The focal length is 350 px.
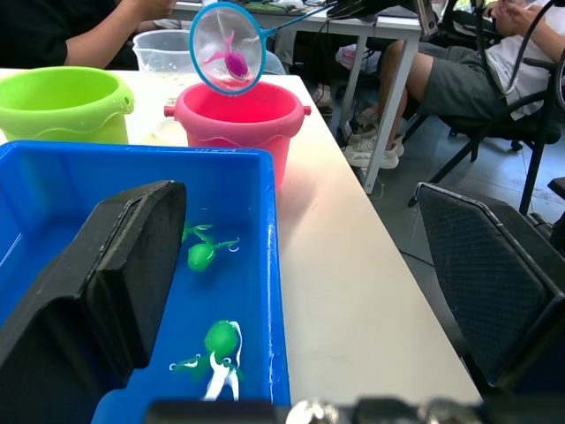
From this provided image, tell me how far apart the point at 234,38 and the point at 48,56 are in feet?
2.478

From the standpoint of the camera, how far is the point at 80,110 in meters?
0.267

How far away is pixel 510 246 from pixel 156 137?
0.414 meters

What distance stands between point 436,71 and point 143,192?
1400 millimetres

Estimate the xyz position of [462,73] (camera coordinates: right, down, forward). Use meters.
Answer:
(0.659, -0.490, 1.248)

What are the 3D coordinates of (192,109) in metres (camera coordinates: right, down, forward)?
(-0.079, -0.088, 0.306)

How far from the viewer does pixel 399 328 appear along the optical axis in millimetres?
244

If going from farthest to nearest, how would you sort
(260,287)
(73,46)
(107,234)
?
1. (73,46)
2. (260,287)
3. (107,234)

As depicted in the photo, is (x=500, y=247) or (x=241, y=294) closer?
(x=500, y=247)

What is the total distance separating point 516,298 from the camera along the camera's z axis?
0.202ft

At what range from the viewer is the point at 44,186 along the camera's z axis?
25.9 centimetres

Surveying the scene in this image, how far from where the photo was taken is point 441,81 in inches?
49.21

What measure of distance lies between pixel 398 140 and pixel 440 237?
1535 millimetres

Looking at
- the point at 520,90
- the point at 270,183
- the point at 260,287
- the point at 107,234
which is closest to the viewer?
the point at 107,234

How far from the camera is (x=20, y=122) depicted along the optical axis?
255mm

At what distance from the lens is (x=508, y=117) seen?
4.126ft

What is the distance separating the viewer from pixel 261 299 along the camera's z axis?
0.167m

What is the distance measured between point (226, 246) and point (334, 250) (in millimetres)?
95

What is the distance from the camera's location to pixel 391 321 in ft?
0.812

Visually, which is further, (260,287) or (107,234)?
(260,287)

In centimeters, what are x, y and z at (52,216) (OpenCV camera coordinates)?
(-18.0, 0.6, 27.1)

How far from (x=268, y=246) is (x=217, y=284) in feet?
0.226
